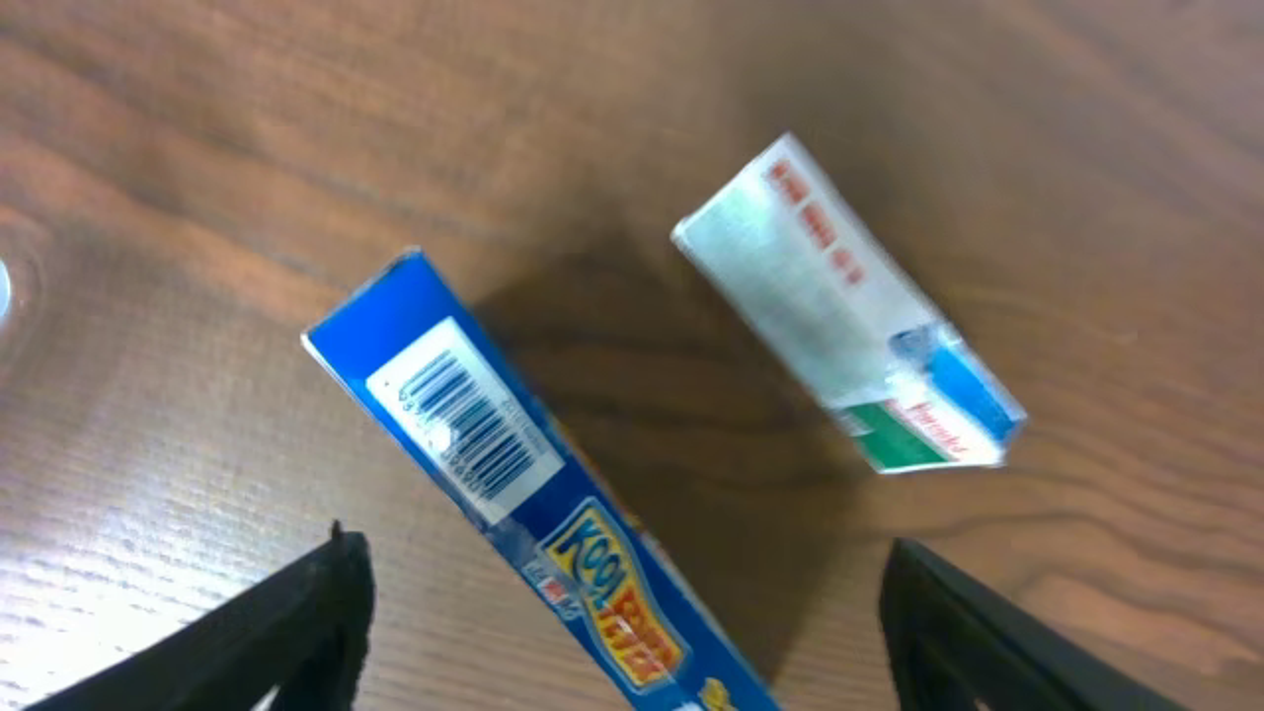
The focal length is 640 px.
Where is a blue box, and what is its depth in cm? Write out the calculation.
Location: (401, 346)
Edge pixels: (499, 553), (596, 475)
Apparent span = √((596 - 499)² + (553 - 475)²) = 124 px
Real span ≈ 2.2 cm
Distance = focal length · real span / apparent span = 640 · 2.2 / 124 = 11.4 cm
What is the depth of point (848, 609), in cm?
23.5
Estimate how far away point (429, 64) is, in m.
0.22
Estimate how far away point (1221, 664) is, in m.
0.27
